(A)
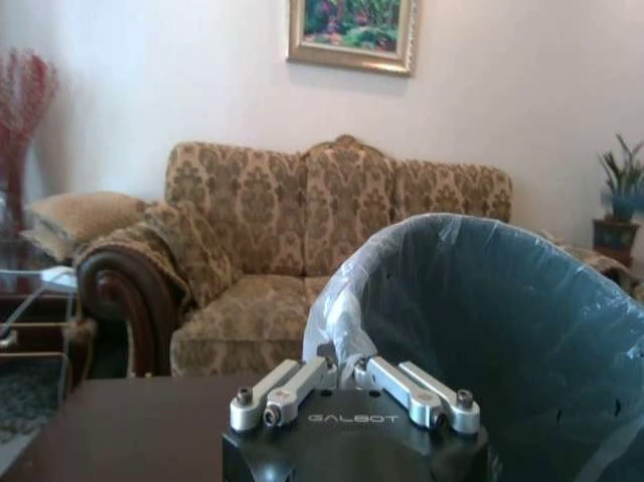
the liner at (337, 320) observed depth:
0.24 m
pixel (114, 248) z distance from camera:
1.20 m
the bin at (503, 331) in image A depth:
0.29 m
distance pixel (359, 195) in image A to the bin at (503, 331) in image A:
1.64 m
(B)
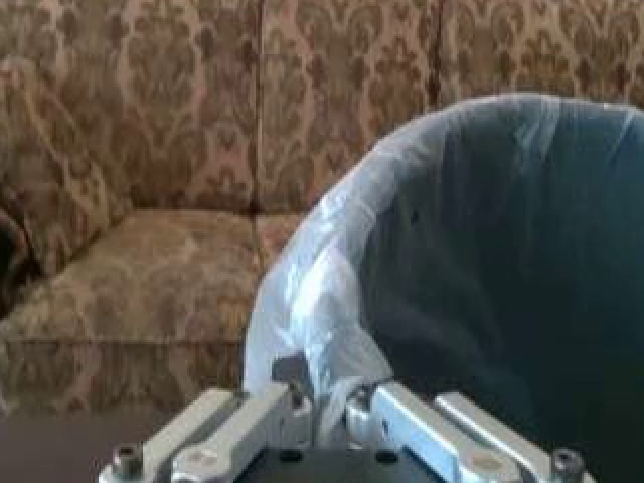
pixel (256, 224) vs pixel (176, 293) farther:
pixel (256, 224)
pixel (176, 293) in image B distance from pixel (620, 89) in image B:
1.29 m
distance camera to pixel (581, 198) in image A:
2.48 m
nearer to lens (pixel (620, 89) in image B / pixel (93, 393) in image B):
pixel (93, 393) in image B
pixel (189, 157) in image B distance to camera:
1.76 m
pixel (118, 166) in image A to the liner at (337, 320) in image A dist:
2.18 m
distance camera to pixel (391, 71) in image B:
1.88 m
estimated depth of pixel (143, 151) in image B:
1.74 m
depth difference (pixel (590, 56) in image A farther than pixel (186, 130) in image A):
0.34 m
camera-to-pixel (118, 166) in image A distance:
1.97 m
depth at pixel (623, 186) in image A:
2.27 m
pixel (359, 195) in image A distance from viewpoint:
1.91 m
